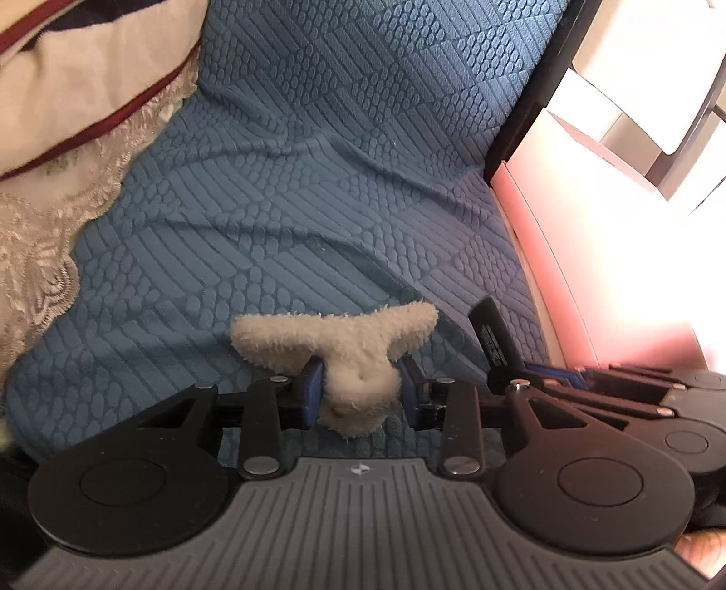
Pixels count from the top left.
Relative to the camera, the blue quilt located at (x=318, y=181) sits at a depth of 29 centimetres.
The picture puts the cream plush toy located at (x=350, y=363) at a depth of 14 centimetres.
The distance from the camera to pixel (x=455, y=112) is 35 centimetres.
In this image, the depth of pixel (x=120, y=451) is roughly 5 centimetres.
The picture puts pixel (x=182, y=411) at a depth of 8 centimetres.
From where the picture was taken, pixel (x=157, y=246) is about 20 centimetres away.
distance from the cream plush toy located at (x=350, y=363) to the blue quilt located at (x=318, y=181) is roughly 20 centimetres
